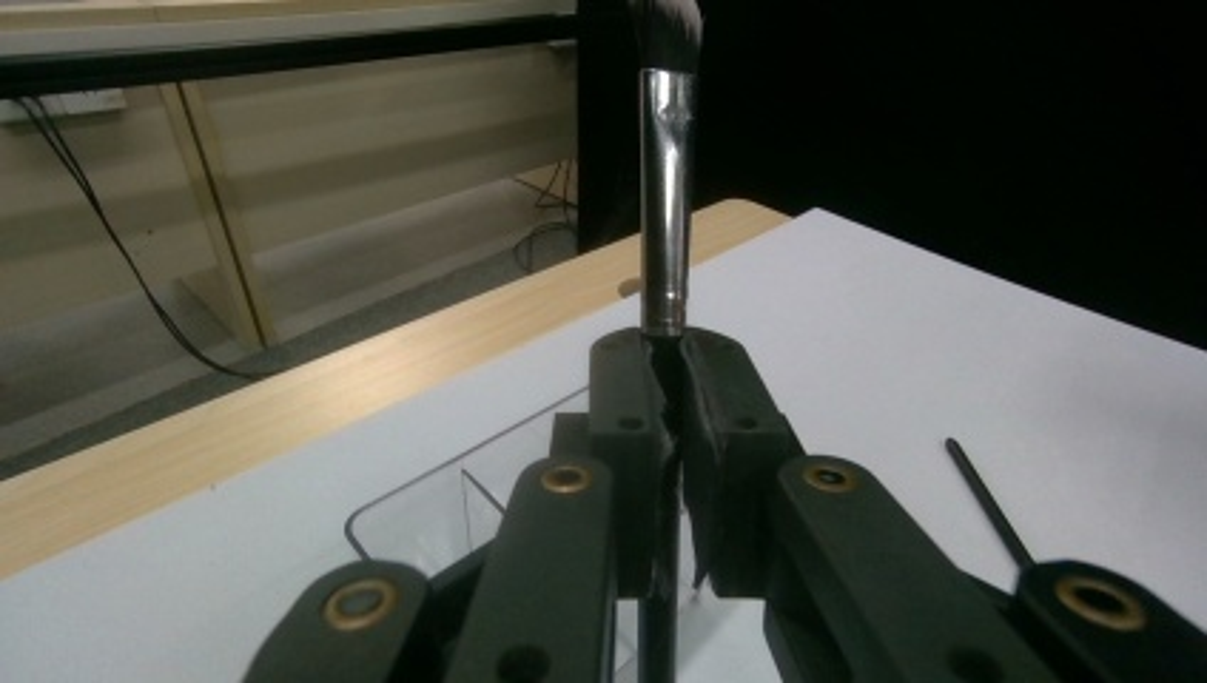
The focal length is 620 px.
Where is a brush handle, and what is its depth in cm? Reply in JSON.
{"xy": [667, 89], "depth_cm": 8.6}
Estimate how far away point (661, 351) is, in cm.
8.9
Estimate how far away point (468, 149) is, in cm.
163.8
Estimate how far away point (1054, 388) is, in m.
0.43
